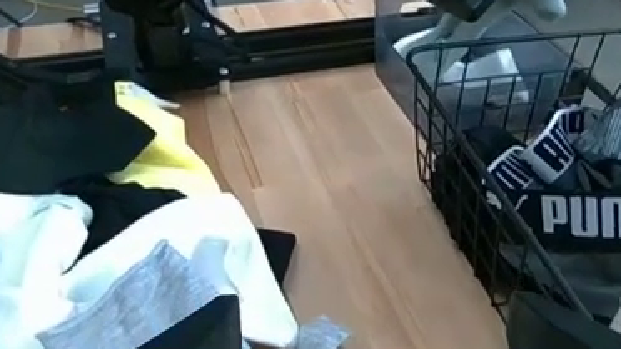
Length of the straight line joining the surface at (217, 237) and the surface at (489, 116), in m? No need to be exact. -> 0.30 m.
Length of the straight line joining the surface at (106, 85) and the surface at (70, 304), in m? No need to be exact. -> 0.20 m.
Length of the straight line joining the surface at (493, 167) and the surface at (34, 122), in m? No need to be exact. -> 0.33 m.
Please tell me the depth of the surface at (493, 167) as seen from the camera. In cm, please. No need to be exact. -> 39 cm.
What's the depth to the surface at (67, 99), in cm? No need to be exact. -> 42 cm.
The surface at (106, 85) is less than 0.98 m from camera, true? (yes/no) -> Yes.
